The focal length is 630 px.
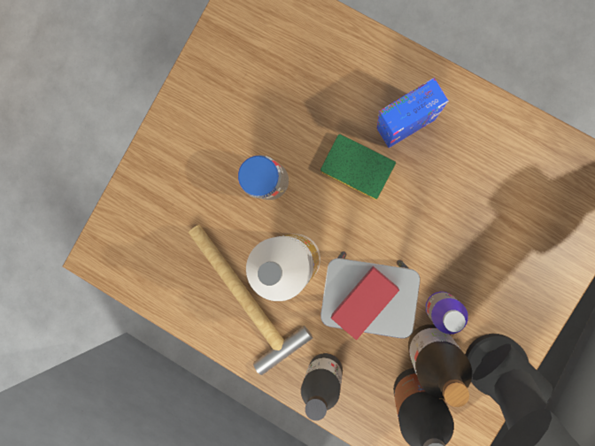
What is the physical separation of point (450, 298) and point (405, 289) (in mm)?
187

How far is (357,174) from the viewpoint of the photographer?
1.058m

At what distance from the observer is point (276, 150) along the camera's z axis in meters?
1.106

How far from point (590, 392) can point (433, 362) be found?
8.98 inches

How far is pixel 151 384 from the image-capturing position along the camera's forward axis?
164.1 cm

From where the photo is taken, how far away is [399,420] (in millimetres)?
904

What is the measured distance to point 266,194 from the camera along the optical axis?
987 millimetres

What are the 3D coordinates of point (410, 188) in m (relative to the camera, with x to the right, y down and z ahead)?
(0.192, -0.058, 1.083)

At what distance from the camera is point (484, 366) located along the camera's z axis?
37.44 inches

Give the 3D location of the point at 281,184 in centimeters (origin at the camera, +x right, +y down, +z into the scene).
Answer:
(-2.6, -6.2, 101.1)

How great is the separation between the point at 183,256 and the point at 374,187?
14.12 inches

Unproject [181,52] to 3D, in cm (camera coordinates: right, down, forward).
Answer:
(-20.6, -30.3, 112.3)

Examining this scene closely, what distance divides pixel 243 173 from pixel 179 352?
1.040m

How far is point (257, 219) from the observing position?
1.110m

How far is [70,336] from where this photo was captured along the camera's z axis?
1907 mm

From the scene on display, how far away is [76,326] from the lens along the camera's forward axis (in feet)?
6.250

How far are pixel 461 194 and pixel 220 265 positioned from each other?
0.427 m

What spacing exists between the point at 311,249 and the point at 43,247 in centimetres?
123.4
